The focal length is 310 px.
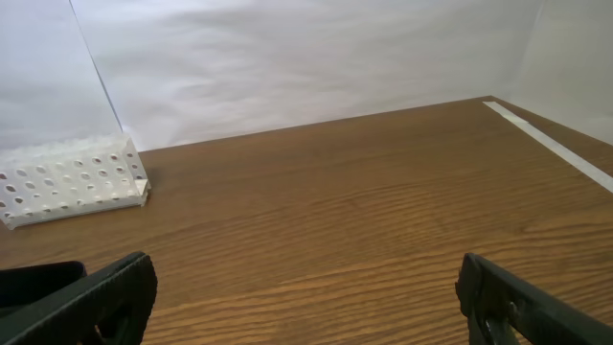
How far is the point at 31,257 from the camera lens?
37.7 centimetres

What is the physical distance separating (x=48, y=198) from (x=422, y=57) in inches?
26.57

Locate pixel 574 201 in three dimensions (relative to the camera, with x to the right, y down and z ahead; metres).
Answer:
(0.332, 0.032, 0.384)

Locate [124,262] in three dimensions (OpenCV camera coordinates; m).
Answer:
(-0.052, 0.025, 0.089)

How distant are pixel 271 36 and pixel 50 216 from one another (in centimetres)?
43.8

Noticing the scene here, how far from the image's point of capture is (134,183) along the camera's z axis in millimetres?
444

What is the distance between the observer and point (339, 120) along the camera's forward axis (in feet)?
2.150

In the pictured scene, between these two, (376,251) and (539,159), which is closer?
(376,251)

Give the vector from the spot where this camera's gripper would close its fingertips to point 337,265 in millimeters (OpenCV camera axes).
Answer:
(34, 64, 228)

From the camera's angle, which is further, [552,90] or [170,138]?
[552,90]

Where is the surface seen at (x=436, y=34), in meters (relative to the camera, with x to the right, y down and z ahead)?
(0.255, -0.273, 0.606)

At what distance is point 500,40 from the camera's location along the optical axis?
641 mm

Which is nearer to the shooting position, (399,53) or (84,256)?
(84,256)

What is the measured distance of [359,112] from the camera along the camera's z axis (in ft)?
2.158

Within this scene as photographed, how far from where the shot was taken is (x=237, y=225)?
1.297 feet

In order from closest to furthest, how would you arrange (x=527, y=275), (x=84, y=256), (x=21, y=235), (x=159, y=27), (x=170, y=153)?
(x=527, y=275)
(x=84, y=256)
(x=21, y=235)
(x=159, y=27)
(x=170, y=153)

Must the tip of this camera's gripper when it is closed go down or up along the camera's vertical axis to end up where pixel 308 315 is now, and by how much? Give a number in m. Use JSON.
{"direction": "down", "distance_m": 0.095}

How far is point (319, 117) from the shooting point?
2.115 ft

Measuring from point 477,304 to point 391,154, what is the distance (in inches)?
17.55

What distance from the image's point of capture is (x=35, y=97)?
523 millimetres

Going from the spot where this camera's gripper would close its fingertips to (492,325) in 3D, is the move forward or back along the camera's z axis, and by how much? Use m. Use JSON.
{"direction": "back", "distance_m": 0.018}

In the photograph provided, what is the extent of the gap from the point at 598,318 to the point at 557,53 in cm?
63.7

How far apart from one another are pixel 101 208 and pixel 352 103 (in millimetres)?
479

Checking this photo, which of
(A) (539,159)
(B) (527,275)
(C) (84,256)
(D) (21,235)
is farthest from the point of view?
(A) (539,159)

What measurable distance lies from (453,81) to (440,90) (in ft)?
0.107

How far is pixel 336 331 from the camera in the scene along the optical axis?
26.6 centimetres

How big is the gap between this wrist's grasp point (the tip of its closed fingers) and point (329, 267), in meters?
0.237
